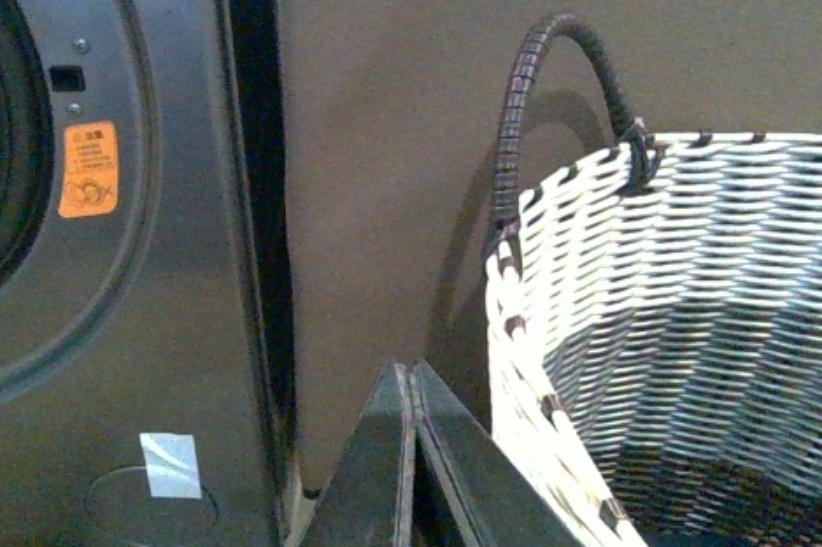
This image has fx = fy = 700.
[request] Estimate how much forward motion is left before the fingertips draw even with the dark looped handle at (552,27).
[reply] 23.3 cm.
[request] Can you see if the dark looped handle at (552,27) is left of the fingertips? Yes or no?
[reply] no
